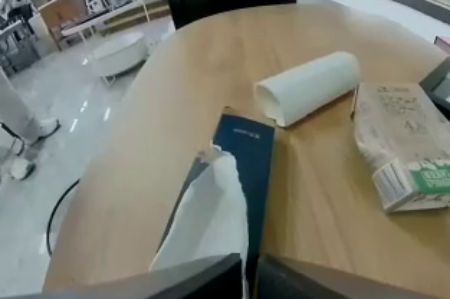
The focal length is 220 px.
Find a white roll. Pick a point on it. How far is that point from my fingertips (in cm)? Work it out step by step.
Where the fingertips would meet: at (237, 254), depth ≈ 10.7 cm
White roll: at (306, 88), depth ≈ 17.5 cm
Forward = object depth - fingertip depth = 17.5 - 10.7 = 6.8 cm
Right of the fingertips ≈ 5.4 cm
Down from the fingertips ≈ -10.7 cm
Straight-line distance = √(forward² + right² + down²) = √(6.8² + 5.4² + (-10.7)²) = 13.8 cm
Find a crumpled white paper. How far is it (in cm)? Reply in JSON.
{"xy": [204, 216], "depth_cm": 12.0}
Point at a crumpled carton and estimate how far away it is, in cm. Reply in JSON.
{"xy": [413, 150], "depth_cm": 11.1}
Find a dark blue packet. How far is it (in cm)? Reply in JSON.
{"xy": [249, 161], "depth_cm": 13.5}
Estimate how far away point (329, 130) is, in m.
0.175
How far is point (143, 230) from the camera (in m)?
0.130
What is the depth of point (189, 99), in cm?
22.8
